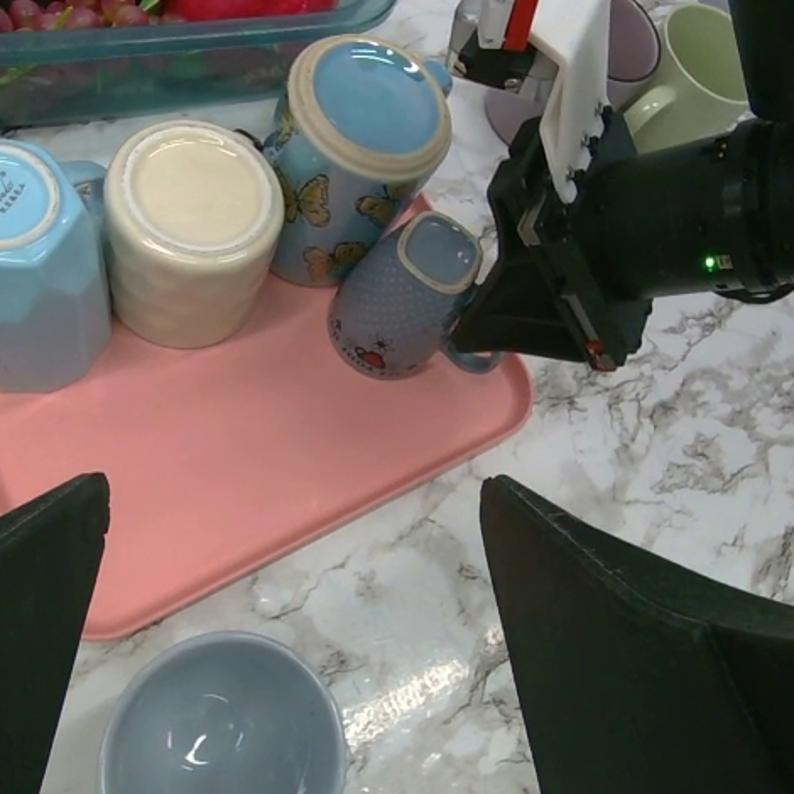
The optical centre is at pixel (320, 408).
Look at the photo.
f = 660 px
(1) Determine where the blue butterfly mug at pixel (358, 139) lies with respect to the gripper's fingertips, reporting x, y, z in millimeters with camera axes x right, y down, z forward.
Solution: (24, -141, 151)
